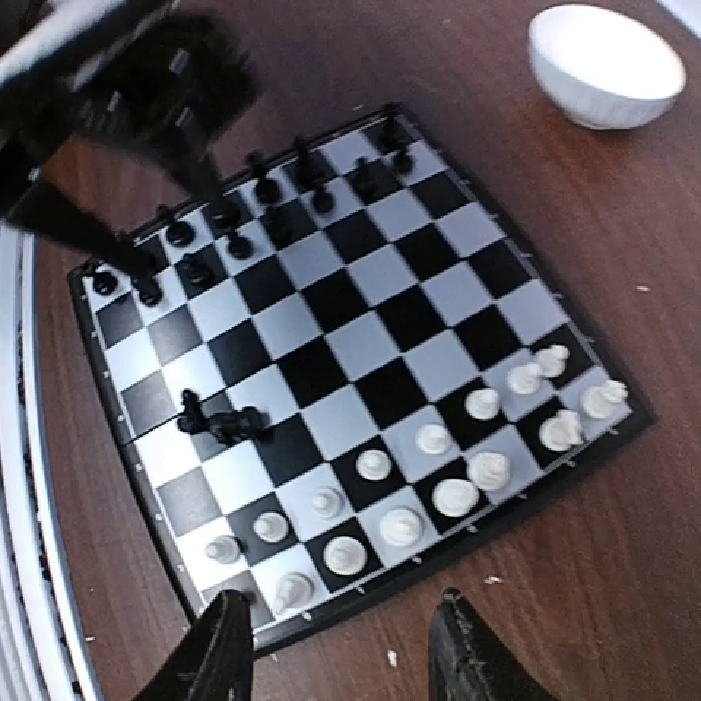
Operator: Which horizontal and vertical shift centers the end effector on the black pawn at (x=324, y=203)? [m]
Robot: 0.006 m left, then 0.047 m up.
Operator: How far does the hand need to go straight ahead to be even with the black pawn at (x=324, y=203)? [m]
Robot: 0.255 m.
Operator: How far is the board at (x=402, y=300) from where the picture was taken? [m]
Robot: 0.281 m.
Operator: What planar move lines the claw up with the black chessman at (x=266, y=189), no forward motion? [m]
Robot: 0.045 m left, then 0.056 m up.
Operator: Can you tell me the distance from the gripper's fingers to the white bowl at (x=600, y=64)? [m]
Robot: 0.433 m.
Operator: Give the along-axis distance from the fingertip plane to the black chessman at (x=266, y=189). [m]
Robot: 0.267 m.
